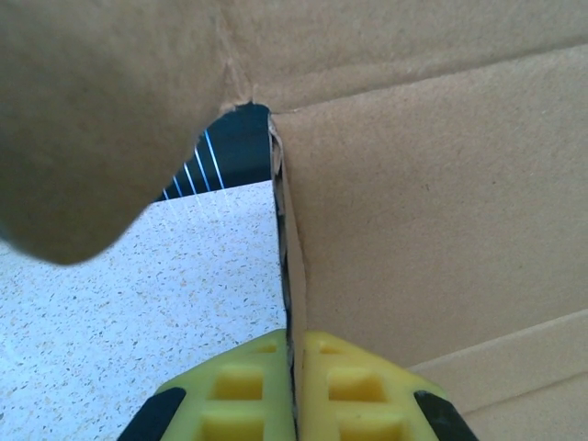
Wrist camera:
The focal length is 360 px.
nearer item, the spot at pixel (209, 168) vs the spot at pixel (19, 352)	spot at pixel (19, 352)
deeper object, the spot at pixel (180, 291) vs the spot at pixel (118, 390)	spot at pixel (180, 291)
the spot at pixel (28, 366) depth estimate (inches)	11.0
the spot at pixel (49, 382) depth (inches)	10.4
the spot at pixel (44, 354) z distance from camera (inches)	11.3
